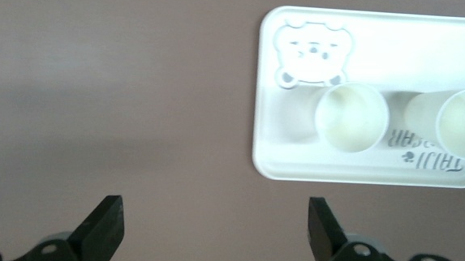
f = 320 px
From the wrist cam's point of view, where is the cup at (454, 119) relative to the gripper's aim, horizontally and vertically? Aiming the tool tip at the cup at (454, 119) without moving forward requires 26.9 cm right and 1.5 cm up.
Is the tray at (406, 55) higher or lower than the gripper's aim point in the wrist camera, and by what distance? In the gripper's frame, the tray's up/down displacement from the approach line is 9.2 cm up.
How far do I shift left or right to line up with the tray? In the left-right direction, the tray is displaced from the claw by 23.2 cm right.
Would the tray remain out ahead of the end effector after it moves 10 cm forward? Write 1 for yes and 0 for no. 1
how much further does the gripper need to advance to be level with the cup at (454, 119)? Along where the gripper points, the separation between its tips and the cup at (454, 119) is 20.8 cm.
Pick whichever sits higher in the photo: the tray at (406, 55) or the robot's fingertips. In the photo, the tray at (406, 55) appears higher than the robot's fingertips.
